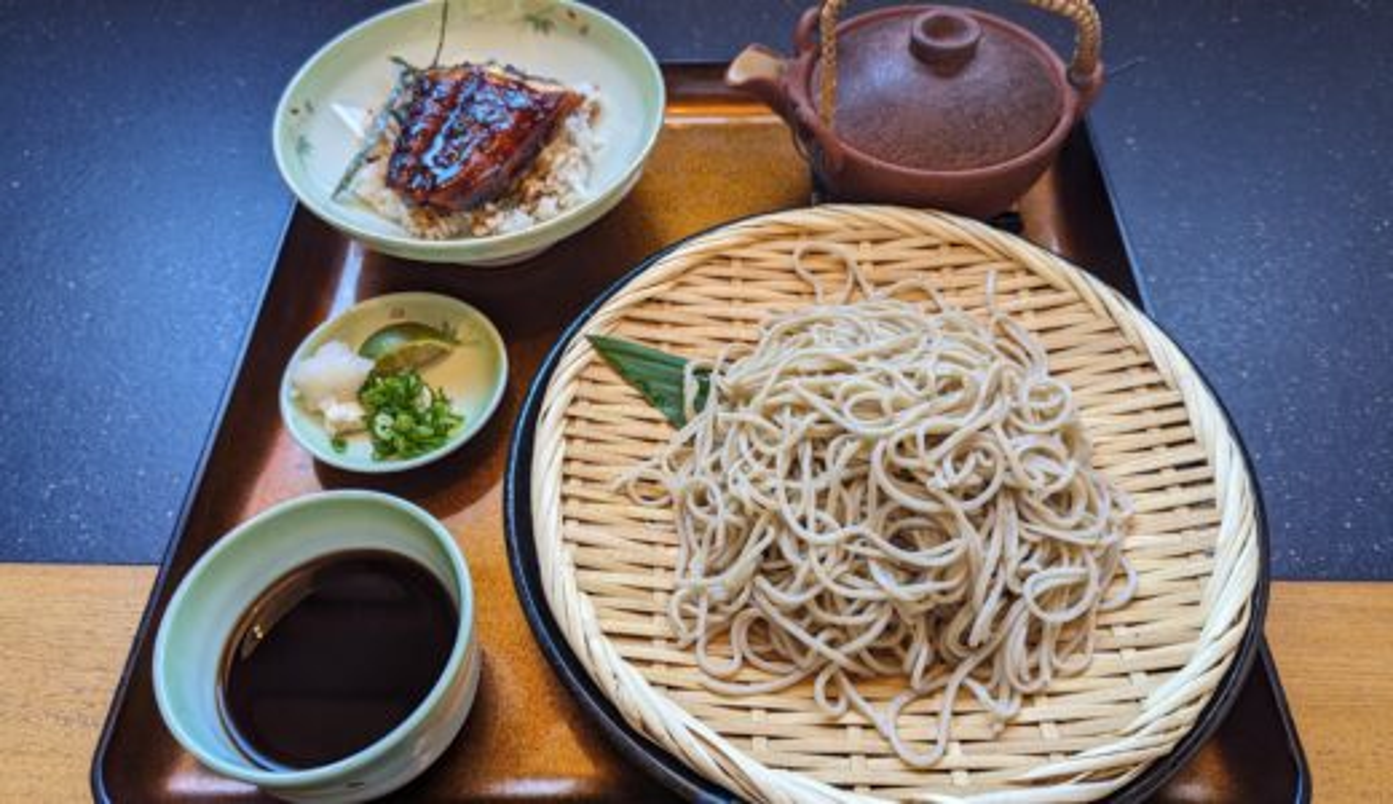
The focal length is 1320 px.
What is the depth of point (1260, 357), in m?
0.552
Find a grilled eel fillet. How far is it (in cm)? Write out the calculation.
Position in the image: (472, 135)
Endpoints: (387, 180), (566, 89)
Span in pixels = sqrt((566 - 387)^2 + (180 - 89)^2) = 201 px
Real span ≈ 8.0 cm
Distance = focal length * real span / span in pixels = 1320 * 8.0 / 201 = 52.5 cm
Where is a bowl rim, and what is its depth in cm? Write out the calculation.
Position in the image: (389, 738)
Endpoints: (180, 743), (459, 548)
Span in pixels = sqrt((459 - 180)^2 + (743 - 548)^2) = 340 px
Real span ≈ 10.1 cm
Distance = focal length * real span / span in pixels = 1320 * 10.1 / 340 = 39.2 cm
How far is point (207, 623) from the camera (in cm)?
40.8
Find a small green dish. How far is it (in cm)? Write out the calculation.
Position in the image: (448, 373)
Endpoints: (285, 422), (502, 339)
Span in pixels = sqrt((502 - 285)^2 + (422 - 339)^2) = 232 px
Real span ≈ 8.9 cm
Distance = focal length * real span / span in pixels = 1320 * 8.9 / 232 = 50.6 cm
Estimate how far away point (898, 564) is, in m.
0.417
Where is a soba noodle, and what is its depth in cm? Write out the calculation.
Position in the image: (890, 513)
Endpoints: (681, 432), (1126, 598)
Span in pixels = sqrt((1126 - 681)^2 + (598 - 432)^2) = 475 px
Real span ≈ 15.3 cm
Distance = focal length * real span / span in pixels = 1320 * 15.3 / 475 = 42.5 cm
